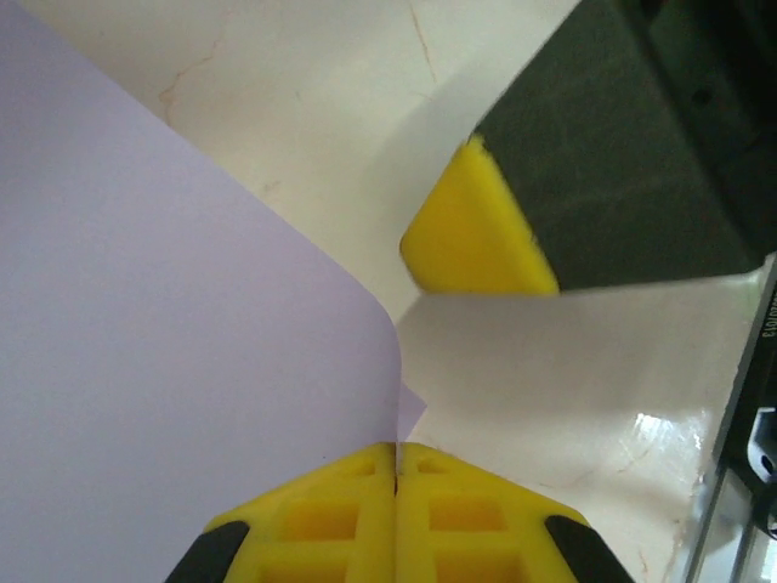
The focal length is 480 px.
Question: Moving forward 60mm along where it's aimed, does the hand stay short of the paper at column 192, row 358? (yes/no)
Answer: no

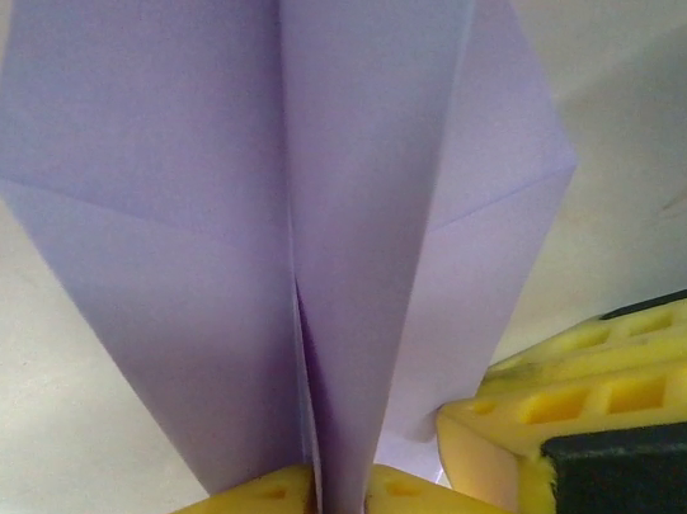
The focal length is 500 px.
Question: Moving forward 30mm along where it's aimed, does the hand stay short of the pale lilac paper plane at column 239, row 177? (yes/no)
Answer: no

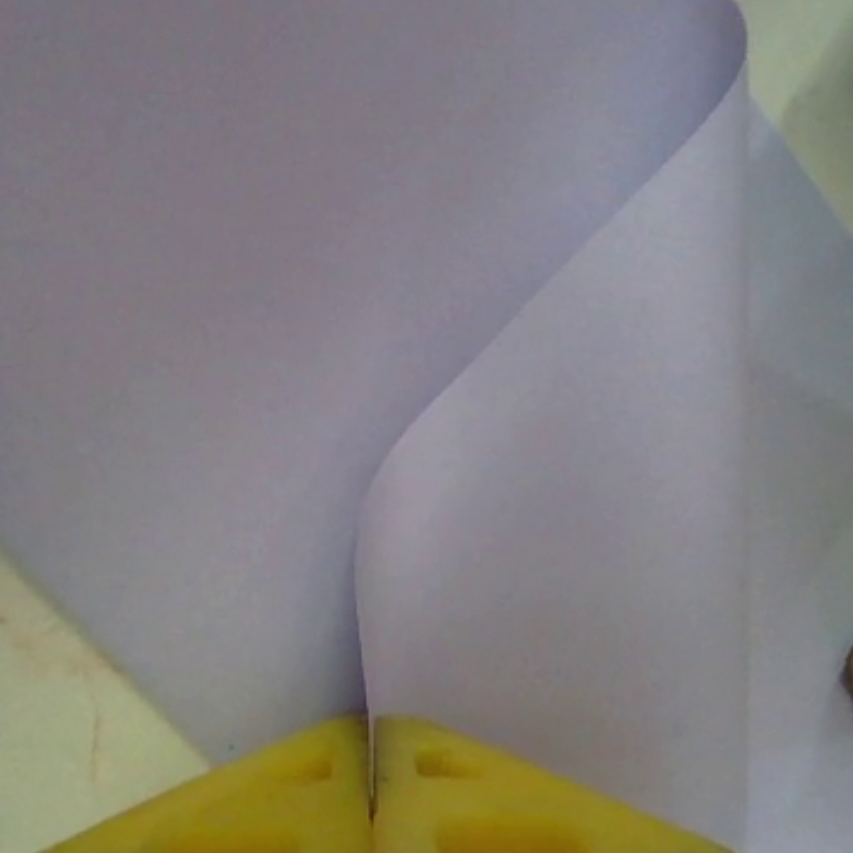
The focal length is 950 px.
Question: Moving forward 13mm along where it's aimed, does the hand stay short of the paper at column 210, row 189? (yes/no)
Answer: yes

